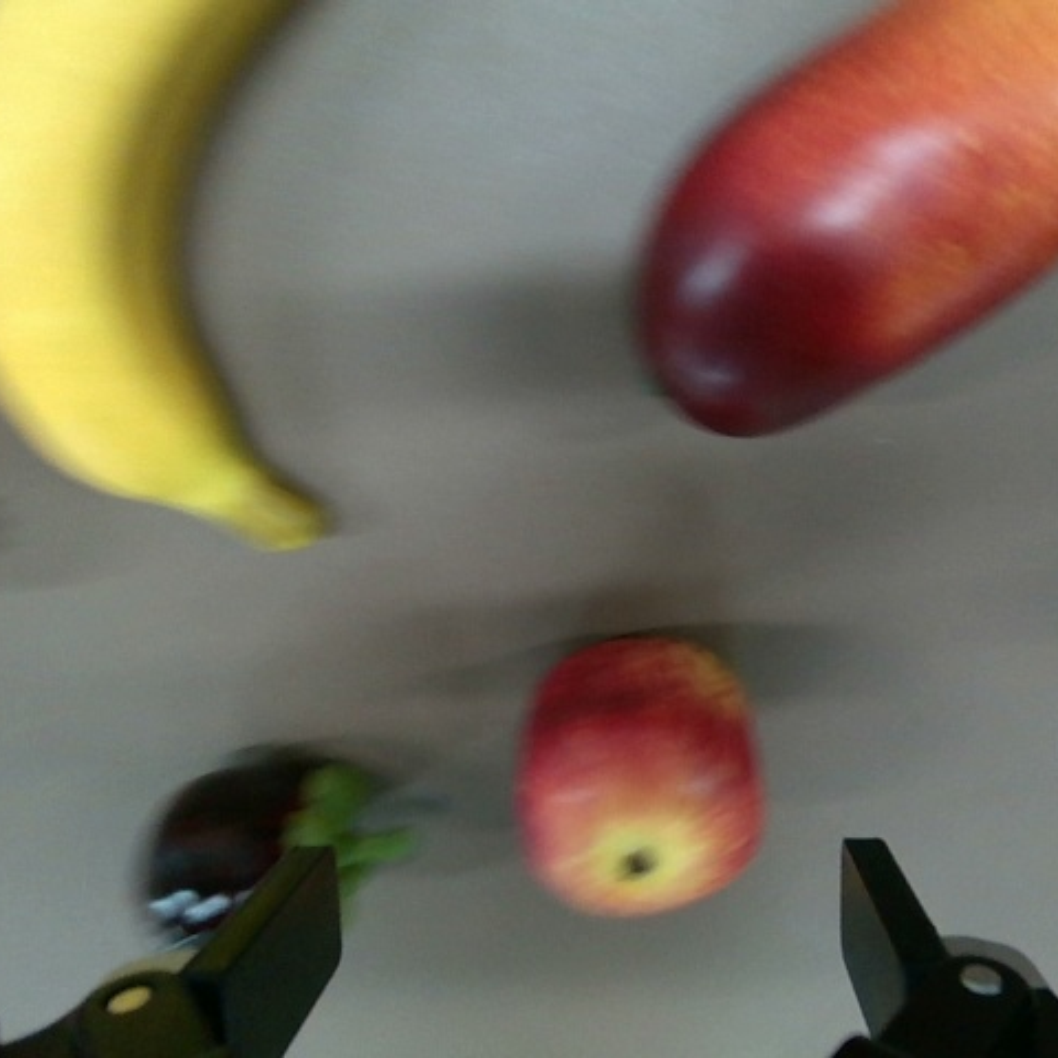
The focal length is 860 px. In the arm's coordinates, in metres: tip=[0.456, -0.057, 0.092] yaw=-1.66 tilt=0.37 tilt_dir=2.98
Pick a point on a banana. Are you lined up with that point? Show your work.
Banana: at (67, 265)
Going straight down, the gripper lands at: (621, 602)
Gap right in the image ≈ -0.114 m
Gap up in the image ≈ 0.103 m
Image right, in the arm's axes = (cos(yaw), sin(yaw)) = (cos(-1.66), sin(-1.66)) = (-0.089, -0.996)
Image up, in the arm's axes = (-sin(yaw), cos(yaw)) = (0.996, -0.089)
Move = gap right * image right + gap up * image up = -0.114 * (-0.089, -0.996) + 0.103 * (0.996, -0.089) = (0.113, 0.104) m
New position = tip + move = (0.456, -0.057) + (0.113, 0.104) = (0.569, 0.047) m
Length of the move = sqrt(0.113^2 + 0.104^2) = 0.154 m
Lined up (within 0.02 m)? 0.154 >= 0.02, so no
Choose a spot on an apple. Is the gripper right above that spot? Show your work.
Apple: at (635, 770)
Going straight down, the gripper lands at: (621, 602)
Gap right in the image ≈ 0.006 m
Gap up in the image ≈ -0.015 m
Image right, in the arm's axes = (cos(yaw), sin(yaw)) = (cos(-1.66), sin(-1.66)) = (-0.089, -0.996)
Image up, in the arm's axes = (-sin(yaw), cos(yaw)) = (0.996, -0.089)
Move = gap right * image right + gap up * image up = 0.006 * (-0.089, -0.996) + (-0.015) * (0.996, -0.089) = (-0.015, -0.005) m
New position = tip + move = (0.456, -0.057) + (-0.015, -0.005) = (0.441, -0.062) m
Length of the move = sqrt((-0.015)^2 + (-0.005)^2) = 0.016 m
Lined up (within 0.02 m)? 0.016 < 0.02, so yes
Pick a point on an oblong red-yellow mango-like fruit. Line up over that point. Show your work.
Oblong red-yellow mango-like fruit: at (909, 197)
Going straight down, the gripper lands at: (621, 602)
Gap right in the image ≈ 0.056 m
Gap up in the image ≈ 0.116 m
Image right, in the arm's axes = (cos(yaw), sin(yaw)) = (cos(-1.66), sin(-1.66)) = (-0.089, -0.996)
Image up, in the arm's axes = (-sin(yaw), cos(yaw)) = (0.996, -0.089)
Move = gap right * image right + gap up * image up = 0.056 * (-0.089, -0.996) + 0.116 * (0.996, -0.089) = (0.111, -0.066) m
New position = tip + move = (0.456, -0.057) + (0.111, -0.066) = (0.567, -0.123) m
Length of the move = sqrt(0.111^2 + (-0.066)^2) = 0.129 m
Lined up already (within 0.02 m)? 0.129 >= 0.02, so no
